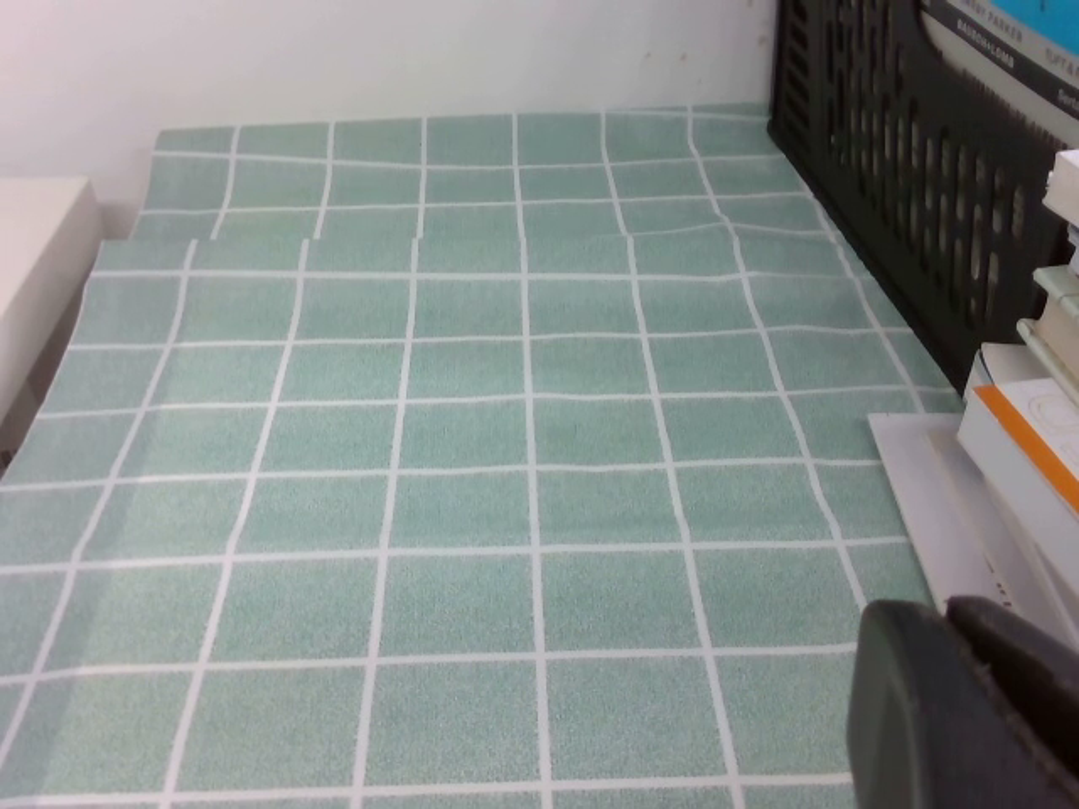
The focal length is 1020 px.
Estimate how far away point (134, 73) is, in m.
0.537
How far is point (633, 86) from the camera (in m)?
0.571
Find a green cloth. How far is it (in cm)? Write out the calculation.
Pixel: (508, 474)
Edges: (17, 456), (875, 456)
Span in pixels = 875 − 17 = 858 px
Real span ≈ 30.4 cm
Depth = focal length × real span / span in pixels = 1020 × 30.4 / 858 = 36.1 cm
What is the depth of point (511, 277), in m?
0.452
